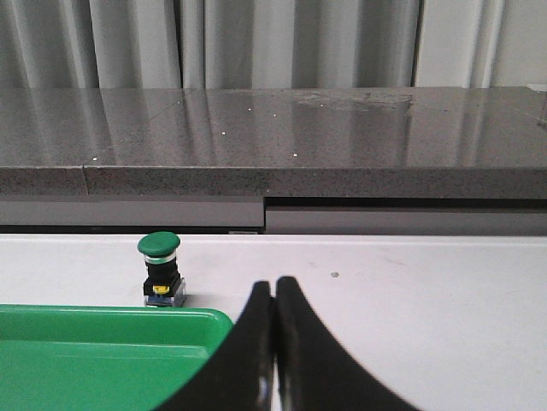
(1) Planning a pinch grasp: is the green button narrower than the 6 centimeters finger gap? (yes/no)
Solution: yes
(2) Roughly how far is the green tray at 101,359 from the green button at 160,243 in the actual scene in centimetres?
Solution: roughly 10.7 centimeters
